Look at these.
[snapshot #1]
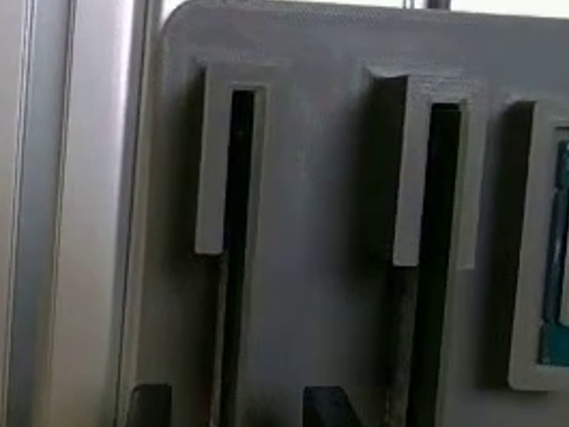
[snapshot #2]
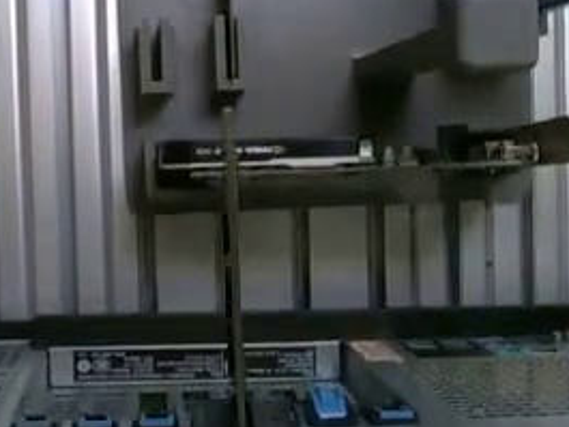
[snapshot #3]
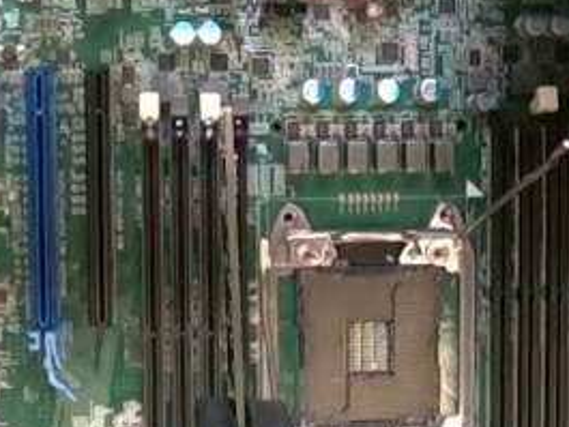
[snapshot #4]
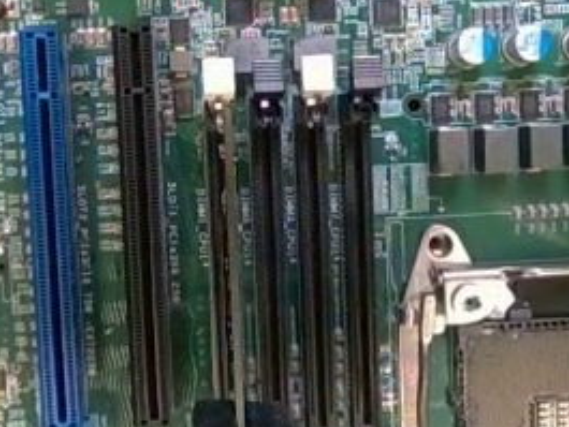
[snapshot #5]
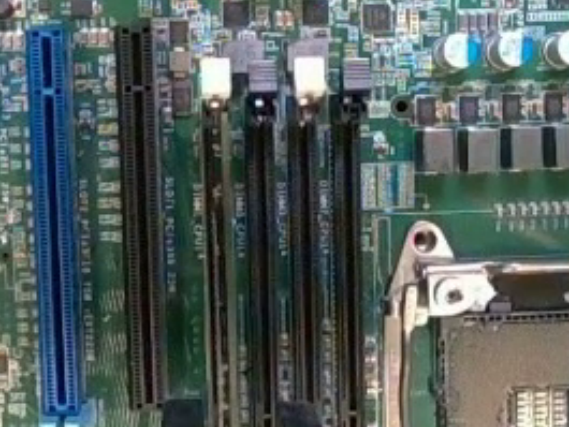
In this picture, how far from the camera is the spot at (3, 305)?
201 mm
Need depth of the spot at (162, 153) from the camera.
203 mm
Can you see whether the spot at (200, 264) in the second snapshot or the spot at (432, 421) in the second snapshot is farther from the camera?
the spot at (200, 264) in the second snapshot
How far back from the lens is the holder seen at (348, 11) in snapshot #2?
430 mm
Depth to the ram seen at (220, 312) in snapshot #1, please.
177 mm
